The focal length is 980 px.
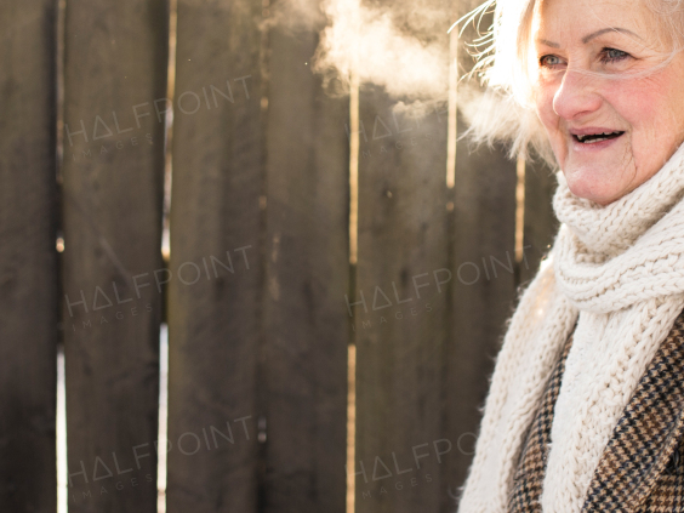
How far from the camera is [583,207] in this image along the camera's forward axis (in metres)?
1.43

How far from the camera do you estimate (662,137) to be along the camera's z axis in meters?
1.36

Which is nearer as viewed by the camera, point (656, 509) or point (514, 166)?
point (656, 509)

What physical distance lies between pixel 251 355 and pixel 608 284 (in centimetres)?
115

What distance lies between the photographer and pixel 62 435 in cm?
231

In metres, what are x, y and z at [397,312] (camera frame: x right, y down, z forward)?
(0.13, 0.13, 2.36)

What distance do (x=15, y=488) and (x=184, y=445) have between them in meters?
0.40

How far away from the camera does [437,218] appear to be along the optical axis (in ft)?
7.73

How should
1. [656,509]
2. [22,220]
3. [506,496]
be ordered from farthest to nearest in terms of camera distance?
[22,220]
[506,496]
[656,509]

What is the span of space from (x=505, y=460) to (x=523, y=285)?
883 mm

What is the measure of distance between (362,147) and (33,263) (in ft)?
2.64

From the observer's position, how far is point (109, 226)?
7.38ft

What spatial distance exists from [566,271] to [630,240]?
0.39 ft

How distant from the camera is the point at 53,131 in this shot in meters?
2.22

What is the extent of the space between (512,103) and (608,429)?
67 cm

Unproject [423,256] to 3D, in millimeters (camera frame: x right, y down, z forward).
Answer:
(196, -1, 2360)

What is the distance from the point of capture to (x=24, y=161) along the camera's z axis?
2.22 meters

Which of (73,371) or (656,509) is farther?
(73,371)

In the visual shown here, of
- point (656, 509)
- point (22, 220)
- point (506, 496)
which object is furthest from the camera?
point (22, 220)

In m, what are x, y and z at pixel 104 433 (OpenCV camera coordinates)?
(-0.55, 0.41, 2.30)

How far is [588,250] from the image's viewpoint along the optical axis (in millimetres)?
1454

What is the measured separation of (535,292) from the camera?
5.64 ft
